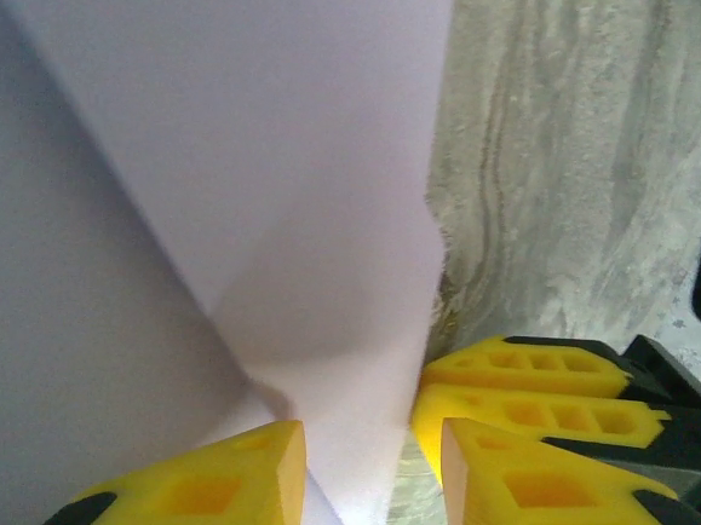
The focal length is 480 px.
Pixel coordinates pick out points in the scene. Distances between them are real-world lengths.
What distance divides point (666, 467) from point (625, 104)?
138mm

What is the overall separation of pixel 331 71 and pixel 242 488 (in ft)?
0.213

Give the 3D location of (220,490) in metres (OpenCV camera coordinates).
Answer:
(-0.019, 0.034, 0.071)

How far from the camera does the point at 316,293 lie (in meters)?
0.097

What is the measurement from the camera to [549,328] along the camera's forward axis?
0.759 ft

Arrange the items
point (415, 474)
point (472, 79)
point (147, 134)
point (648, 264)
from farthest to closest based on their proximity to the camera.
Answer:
point (648, 264)
point (415, 474)
point (472, 79)
point (147, 134)

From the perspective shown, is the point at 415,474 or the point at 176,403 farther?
the point at 415,474

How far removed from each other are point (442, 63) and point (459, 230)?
0.155 ft

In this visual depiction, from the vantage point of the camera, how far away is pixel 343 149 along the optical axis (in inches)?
3.41

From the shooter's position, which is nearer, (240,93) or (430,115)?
(240,93)

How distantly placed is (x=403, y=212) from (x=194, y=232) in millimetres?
51

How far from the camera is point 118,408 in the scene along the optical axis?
0.077 m

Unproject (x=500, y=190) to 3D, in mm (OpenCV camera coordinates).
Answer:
(44, -21, 139)

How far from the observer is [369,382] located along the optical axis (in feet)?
0.409

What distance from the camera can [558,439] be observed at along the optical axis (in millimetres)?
115

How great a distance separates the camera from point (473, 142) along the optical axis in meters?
0.118

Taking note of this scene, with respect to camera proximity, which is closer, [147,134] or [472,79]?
[147,134]

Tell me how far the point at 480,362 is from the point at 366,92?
0.309ft

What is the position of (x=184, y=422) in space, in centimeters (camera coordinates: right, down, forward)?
(-3.1, 3.0, 8.8)

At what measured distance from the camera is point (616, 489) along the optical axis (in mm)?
61

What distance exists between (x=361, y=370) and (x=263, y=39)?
0.080 metres

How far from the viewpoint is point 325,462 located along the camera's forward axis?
0.417ft

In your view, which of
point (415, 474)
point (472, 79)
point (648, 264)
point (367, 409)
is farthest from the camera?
point (648, 264)
